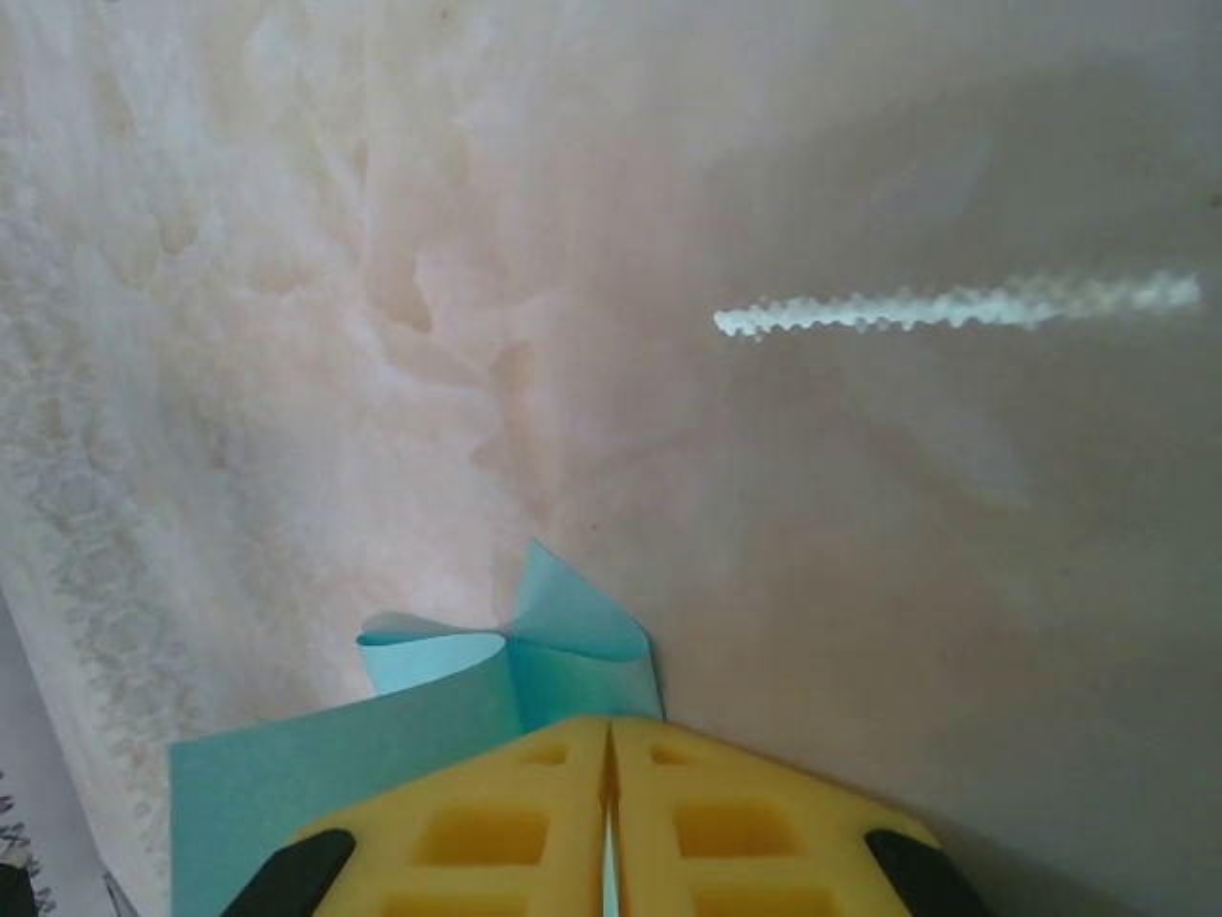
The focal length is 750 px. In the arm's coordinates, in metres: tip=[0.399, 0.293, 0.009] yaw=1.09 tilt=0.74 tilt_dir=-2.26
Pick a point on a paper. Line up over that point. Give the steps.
Paper: at (461, 692)
Spot straight below the gripper: (624, 744)
Offset right in the image ≈ -0.022 m
Offset up in the image ≈ 0.002 m
Image right, in the arm's axes = (cos(yaw), sin(yaw)) = (cos(1.09), sin(1.09)) = (0.462, 0.887)
Image up, in the arm's axes = (-sin(yaw), cos(yaw)) = (-0.887, 0.462)
Move = offset right × image right + offset up × image up = -0.022 × (0.462, 0.887) + 0.002 × (-0.887, 0.462) = (-0.012, -0.019) m
Target = tip + move = (0.399, 0.293) + (-0.012, -0.019) = (0.387, 0.274) m
Length of the move = √((-0.012)² + (-0.019)²) = 0.022 m
Lined up before the move (within 0.02 m)? 0.022 ≥ 0.02, so no
